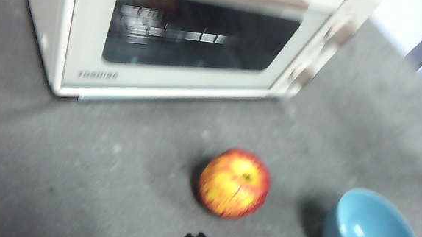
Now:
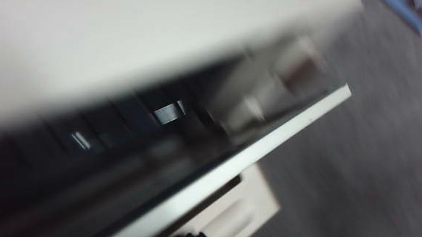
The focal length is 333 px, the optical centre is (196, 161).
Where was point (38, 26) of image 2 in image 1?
out of view
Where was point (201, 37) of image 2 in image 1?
out of view
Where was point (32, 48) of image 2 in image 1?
out of view
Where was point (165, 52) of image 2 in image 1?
out of view
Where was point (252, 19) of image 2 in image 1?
out of view
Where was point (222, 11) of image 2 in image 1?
out of view
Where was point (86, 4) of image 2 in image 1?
out of view
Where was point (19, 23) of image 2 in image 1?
out of view
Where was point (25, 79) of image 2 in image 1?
out of view
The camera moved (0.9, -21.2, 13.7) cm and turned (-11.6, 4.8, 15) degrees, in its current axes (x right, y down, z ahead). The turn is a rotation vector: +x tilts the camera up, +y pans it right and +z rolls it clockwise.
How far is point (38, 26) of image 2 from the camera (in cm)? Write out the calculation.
Match in image 1: out of view, so can't triangulate
Depth by eye: about 12.0 cm
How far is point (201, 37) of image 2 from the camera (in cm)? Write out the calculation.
Match in image 1: out of view, so can't triangulate
Depth by eye: about 14.6 cm
